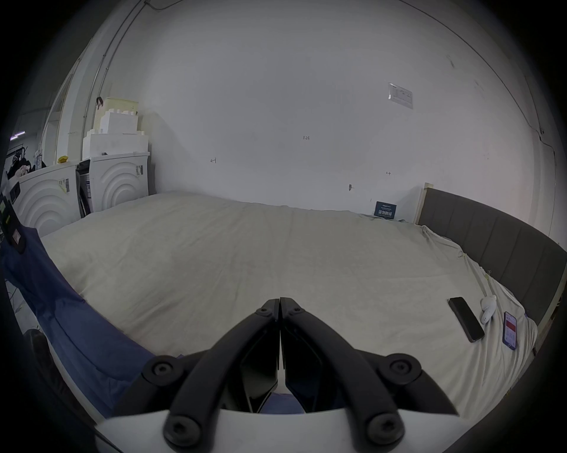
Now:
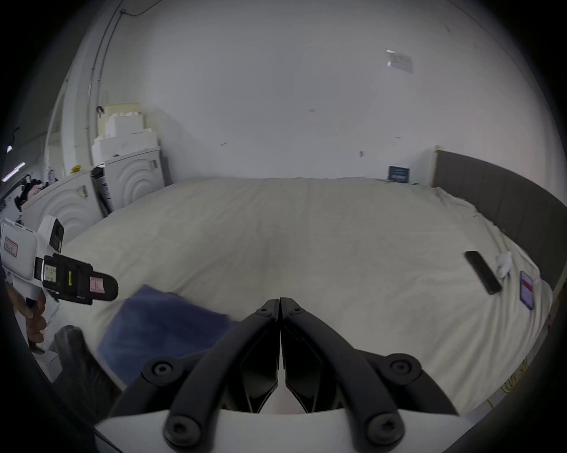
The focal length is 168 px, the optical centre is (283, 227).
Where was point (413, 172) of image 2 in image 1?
[400, 208]
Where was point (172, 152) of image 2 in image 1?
[161, 160]
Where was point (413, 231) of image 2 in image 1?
[396, 276]
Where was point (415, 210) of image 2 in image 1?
[400, 251]
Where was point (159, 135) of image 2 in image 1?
[150, 140]
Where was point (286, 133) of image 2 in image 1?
[276, 158]
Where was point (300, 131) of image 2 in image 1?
[291, 158]
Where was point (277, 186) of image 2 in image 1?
[259, 213]
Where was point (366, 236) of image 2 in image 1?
[346, 282]
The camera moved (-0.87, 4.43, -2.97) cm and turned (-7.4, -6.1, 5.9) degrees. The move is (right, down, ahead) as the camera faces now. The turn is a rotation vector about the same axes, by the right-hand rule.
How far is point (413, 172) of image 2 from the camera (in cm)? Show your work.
In image 1: (400, 208)
Lens distortion: too large to triangulate
Depth ≈ 98.2 cm
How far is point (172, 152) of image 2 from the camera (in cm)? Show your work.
In image 1: (161, 160)
Lens distortion: too large to triangulate
Depth ≈ 119.2 cm
